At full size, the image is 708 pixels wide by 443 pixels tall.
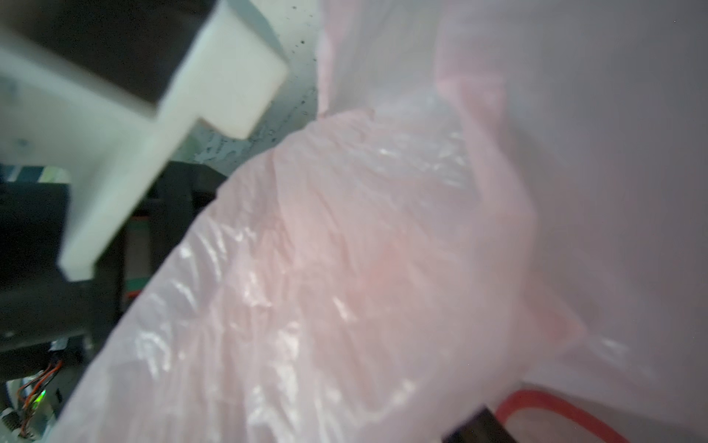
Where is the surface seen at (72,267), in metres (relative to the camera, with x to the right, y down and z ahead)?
(-0.074, 0.008, 0.064)

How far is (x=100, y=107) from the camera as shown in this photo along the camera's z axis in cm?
4.8

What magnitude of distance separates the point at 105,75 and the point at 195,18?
0.063 ft

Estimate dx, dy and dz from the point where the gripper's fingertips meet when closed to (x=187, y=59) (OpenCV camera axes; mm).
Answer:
(-32, -81, -47)

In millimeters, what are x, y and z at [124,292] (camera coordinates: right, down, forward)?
(-70, 17, 74)

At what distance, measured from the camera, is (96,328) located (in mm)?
69

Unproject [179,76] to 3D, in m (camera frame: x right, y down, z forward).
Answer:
(-0.035, -0.028, 0.048)

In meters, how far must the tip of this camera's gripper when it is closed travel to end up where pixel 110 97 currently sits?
0.10

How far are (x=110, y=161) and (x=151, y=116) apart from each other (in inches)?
0.81

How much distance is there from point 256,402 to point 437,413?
4.5 cm

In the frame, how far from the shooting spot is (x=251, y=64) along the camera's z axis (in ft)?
0.17

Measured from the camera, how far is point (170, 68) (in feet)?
0.16

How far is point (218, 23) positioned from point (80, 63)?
0.97 inches

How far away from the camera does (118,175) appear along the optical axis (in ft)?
0.18

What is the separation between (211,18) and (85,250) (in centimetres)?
6.2

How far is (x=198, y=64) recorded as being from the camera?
4.8cm

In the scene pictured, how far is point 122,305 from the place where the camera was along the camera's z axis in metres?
0.07

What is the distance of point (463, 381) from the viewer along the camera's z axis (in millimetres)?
70

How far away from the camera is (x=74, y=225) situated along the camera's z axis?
63 millimetres
